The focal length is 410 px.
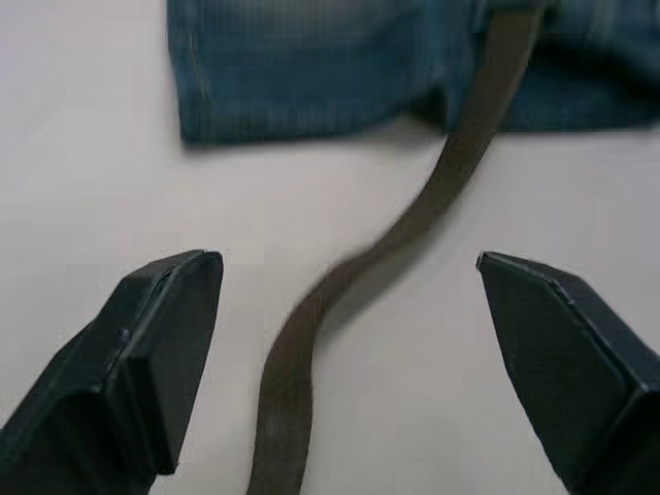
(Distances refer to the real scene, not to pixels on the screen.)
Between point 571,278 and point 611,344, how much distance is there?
1.6cm

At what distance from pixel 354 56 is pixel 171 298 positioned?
21.0 cm

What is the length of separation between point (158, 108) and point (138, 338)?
0.202 meters

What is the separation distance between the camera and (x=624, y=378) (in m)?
0.057

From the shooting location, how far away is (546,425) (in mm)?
74

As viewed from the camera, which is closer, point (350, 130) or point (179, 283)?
point (179, 283)

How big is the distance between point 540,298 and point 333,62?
20.1cm

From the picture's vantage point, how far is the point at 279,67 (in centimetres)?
23.2

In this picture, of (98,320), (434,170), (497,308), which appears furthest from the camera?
(434,170)

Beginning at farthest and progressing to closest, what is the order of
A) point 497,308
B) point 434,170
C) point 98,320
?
point 434,170
point 497,308
point 98,320

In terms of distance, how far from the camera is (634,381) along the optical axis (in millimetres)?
56

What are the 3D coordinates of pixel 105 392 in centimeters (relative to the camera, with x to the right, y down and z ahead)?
(-3.1, 2.0, 5.5)

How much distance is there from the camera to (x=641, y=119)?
0.226 meters

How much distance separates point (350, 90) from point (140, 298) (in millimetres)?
191

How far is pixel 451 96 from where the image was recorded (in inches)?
8.57

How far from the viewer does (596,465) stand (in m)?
0.063

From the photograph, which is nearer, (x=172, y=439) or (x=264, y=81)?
(x=172, y=439)

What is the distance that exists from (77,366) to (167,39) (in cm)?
24.8

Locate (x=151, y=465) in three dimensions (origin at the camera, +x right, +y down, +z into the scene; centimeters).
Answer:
(-2.9, 3.6, 6.6)

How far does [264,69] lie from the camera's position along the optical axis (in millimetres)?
232

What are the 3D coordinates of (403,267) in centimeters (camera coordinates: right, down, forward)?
(3.2, 0.9, 17.7)

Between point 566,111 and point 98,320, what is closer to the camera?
point 98,320

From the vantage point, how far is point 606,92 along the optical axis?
0.231 meters
